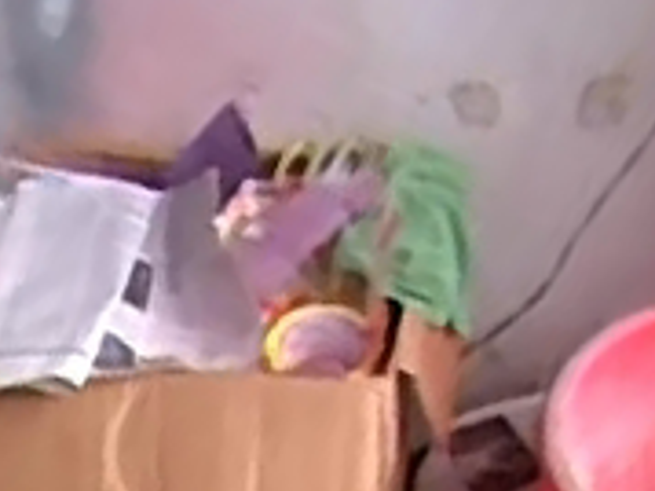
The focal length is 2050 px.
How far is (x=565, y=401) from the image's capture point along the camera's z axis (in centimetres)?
188.8

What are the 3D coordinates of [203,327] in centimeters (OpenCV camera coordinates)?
(-11.5, 7.6, 188.5)

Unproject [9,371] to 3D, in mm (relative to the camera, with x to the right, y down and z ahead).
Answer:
(-264, 104, 1687)

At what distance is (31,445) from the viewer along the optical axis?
173.4cm

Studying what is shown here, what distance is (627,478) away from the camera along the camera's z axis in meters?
1.961

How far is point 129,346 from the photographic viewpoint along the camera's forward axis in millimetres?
1883

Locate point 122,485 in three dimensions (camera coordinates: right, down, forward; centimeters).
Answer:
(-18.0, 21.0, 178.3)

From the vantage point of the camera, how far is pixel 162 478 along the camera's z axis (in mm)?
1781

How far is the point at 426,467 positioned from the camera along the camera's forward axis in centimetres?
212.6

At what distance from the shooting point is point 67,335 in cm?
187.8

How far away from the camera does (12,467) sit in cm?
176.4

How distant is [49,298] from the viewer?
1855 mm

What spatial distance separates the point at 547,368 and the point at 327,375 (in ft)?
1.598
